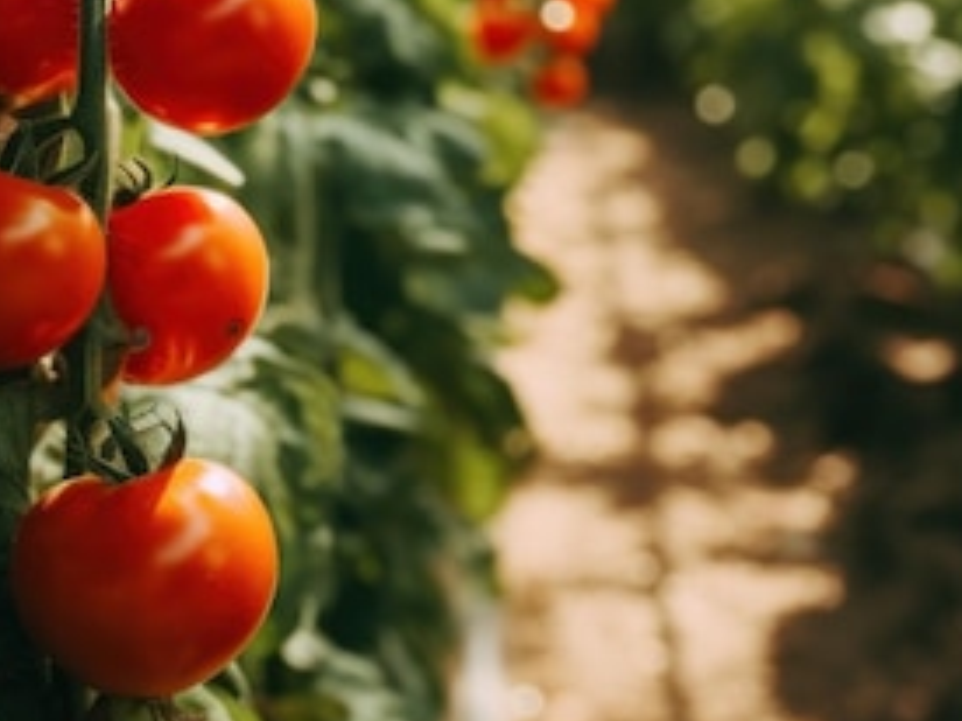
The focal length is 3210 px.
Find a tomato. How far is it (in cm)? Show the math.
Pixel: (145, 575)
Edges: (19, 603), (278, 547)
Size in pixels = sqrt((278 - 19)**2 + (603 - 547)**2) = 265 px
Actual size ~ 4.7 cm
Depth = focal length * actual size / size in pixels = 3210 * 4.7 / 265 = 56.9 cm
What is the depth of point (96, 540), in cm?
57.1
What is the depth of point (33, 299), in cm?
56.8
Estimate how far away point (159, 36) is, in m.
0.592
